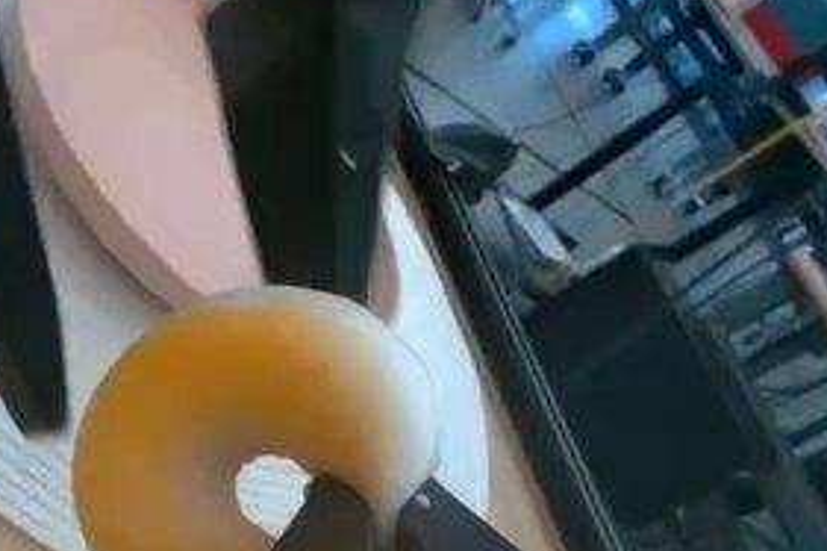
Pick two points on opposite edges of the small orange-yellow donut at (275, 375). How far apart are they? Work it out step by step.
Real span ~ 4.3 cm
Edge pixels: (90, 540), (400, 343)
Apparent span = sqrt((400 - 90)**2 + (540 - 343)**2) = 367 px
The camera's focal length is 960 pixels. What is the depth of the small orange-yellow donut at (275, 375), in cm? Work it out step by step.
Distance = focal length * real span / apparent span = 960 * 4.3 / 367 = 11.2 cm
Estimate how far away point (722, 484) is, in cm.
210.6
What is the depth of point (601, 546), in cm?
47.0
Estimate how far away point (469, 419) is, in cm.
45.7
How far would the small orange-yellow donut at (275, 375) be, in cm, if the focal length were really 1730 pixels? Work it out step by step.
Distance = focal length * real span / apparent span = 1730 * 4.3 / 367 = 20.3 cm
